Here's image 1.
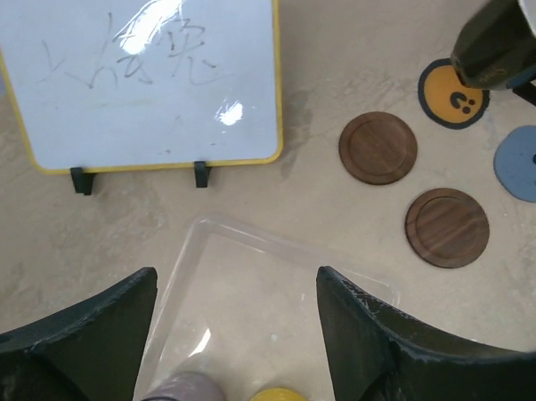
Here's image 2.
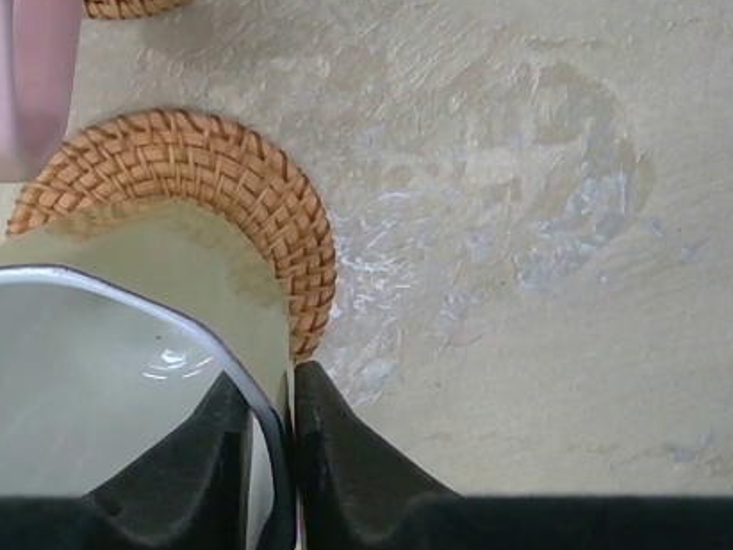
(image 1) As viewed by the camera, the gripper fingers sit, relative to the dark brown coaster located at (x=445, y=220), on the left.
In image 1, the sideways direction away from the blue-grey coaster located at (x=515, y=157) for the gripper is left.
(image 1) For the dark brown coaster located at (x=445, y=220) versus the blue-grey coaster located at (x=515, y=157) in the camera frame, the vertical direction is down.
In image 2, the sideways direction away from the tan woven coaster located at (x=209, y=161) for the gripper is right.
